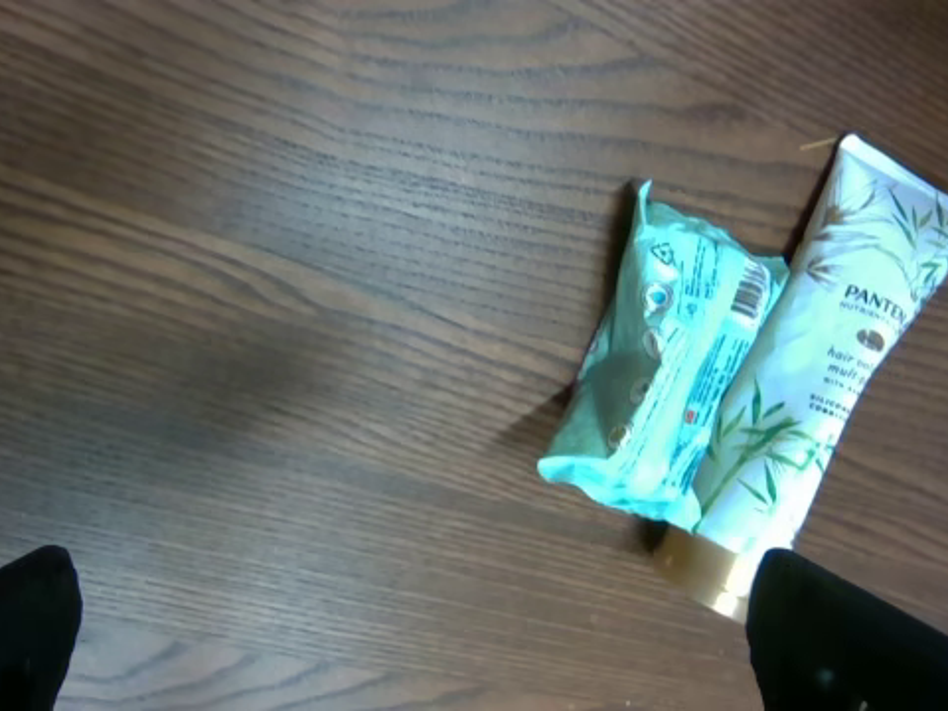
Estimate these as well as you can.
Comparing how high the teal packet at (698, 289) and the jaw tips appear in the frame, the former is higher.
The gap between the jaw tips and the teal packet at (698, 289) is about 198 millimeters.
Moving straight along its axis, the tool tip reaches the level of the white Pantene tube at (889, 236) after 199 millimeters.
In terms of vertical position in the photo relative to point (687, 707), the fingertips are further up.
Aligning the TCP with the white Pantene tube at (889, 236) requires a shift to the right.
